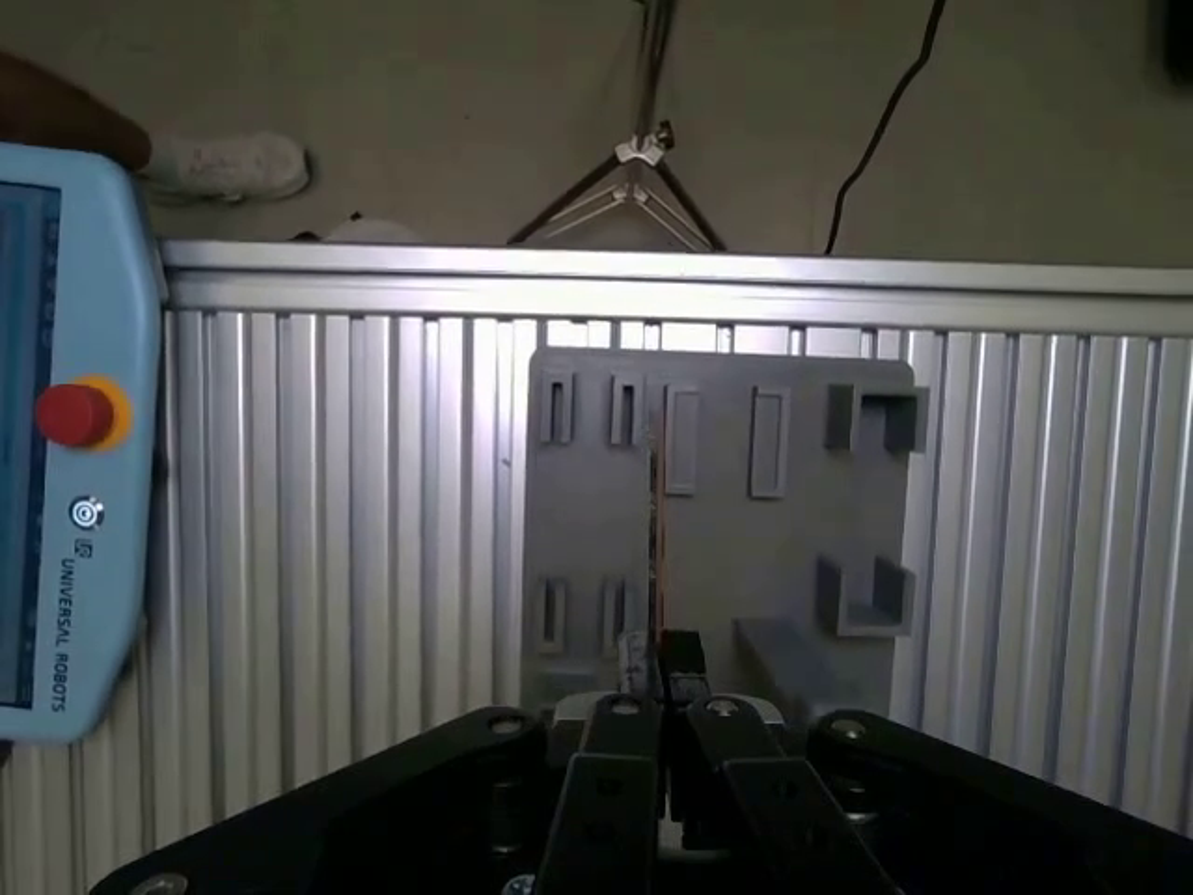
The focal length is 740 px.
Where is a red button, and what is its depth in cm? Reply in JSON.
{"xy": [77, 414], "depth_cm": 33.6}
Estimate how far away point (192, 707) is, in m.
0.409
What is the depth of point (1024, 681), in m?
0.416
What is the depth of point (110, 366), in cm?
35.3
